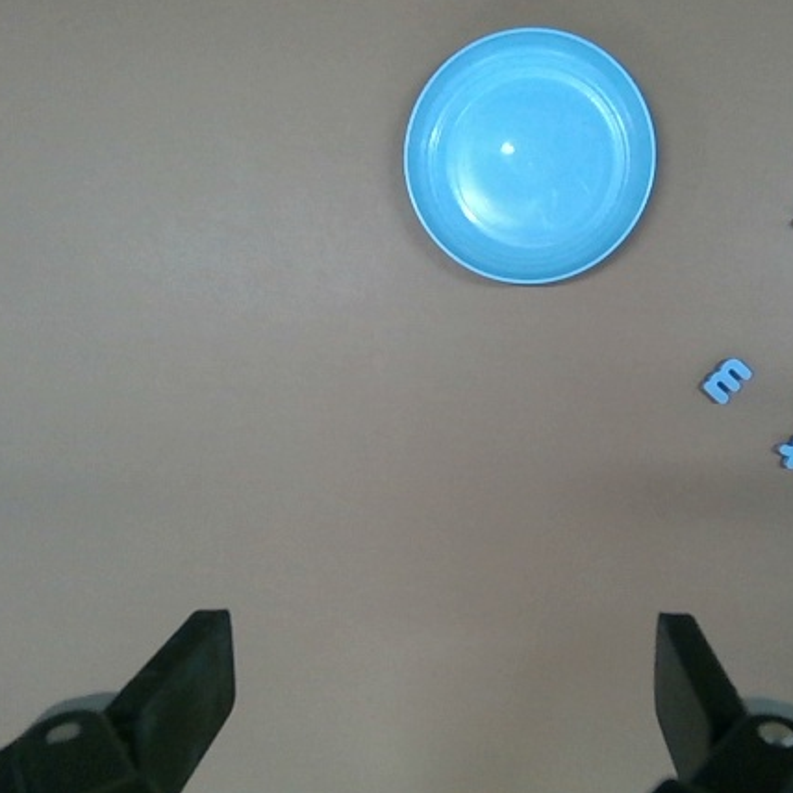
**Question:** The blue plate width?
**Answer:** about 19.7 centimetres

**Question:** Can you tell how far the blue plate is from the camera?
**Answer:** about 58.6 centimetres

